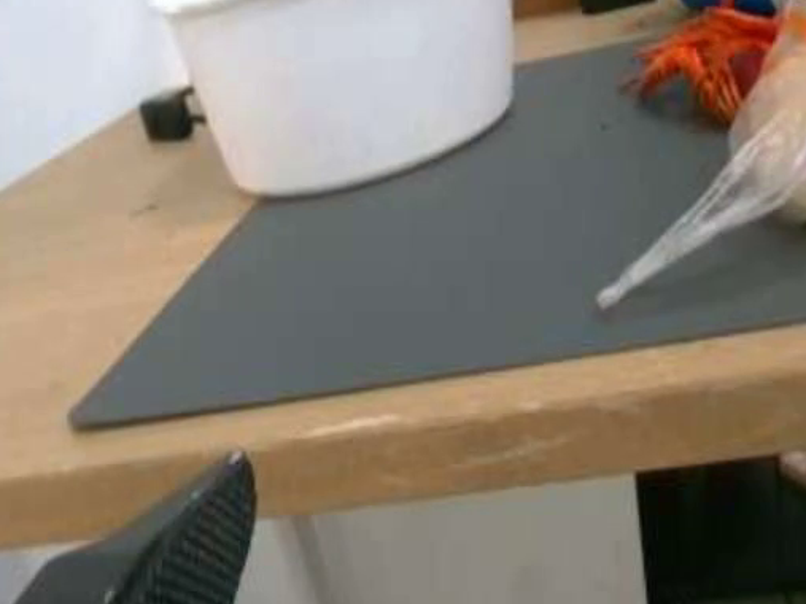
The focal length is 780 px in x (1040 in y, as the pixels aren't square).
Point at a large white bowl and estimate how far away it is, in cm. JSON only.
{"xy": [348, 59], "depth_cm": 40.2}
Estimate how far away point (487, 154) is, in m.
0.43
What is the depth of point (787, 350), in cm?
22.9
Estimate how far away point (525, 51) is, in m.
0.63
